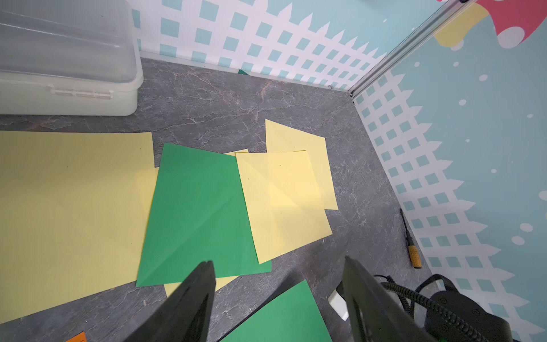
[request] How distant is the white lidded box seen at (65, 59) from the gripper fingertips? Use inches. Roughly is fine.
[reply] 11 inches
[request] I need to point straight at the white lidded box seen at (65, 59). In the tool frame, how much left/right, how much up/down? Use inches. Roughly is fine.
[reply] left by 8 inches; up by 4 inches
